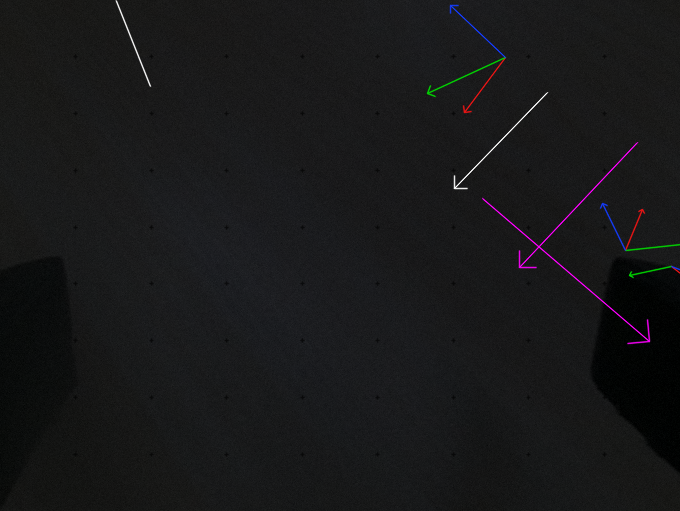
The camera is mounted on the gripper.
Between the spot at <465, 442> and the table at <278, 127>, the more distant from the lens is the table at <278, 127>.
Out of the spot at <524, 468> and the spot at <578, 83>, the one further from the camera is the spot at <578, 83>.
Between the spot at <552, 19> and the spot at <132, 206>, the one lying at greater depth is the spot at <552, 19>.
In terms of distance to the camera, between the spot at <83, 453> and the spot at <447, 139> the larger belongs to the spot at <447, 139>.
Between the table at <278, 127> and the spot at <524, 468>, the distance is 112 mm.
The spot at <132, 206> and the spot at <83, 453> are 66 mm apart.
